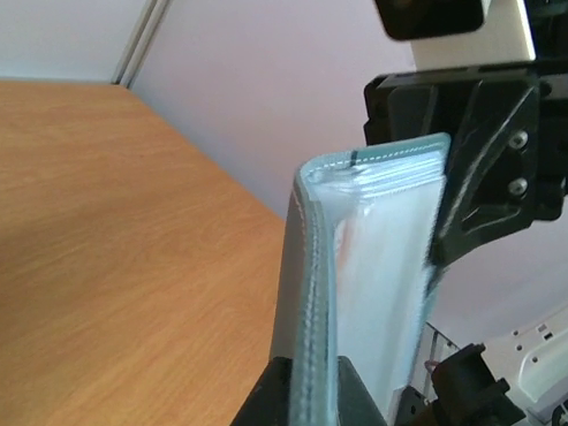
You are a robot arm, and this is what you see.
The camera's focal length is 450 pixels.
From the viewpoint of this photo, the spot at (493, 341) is 46.1 centimeters away.
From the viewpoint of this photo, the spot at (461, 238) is 15.5 centimeters away.
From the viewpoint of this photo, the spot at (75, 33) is 75.8 centimeters away.
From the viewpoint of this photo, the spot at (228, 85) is 83.2 centimeters away.
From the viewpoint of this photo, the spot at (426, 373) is 66.7 centimeters away.
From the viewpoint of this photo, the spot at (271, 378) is 8.1 centimeters away.
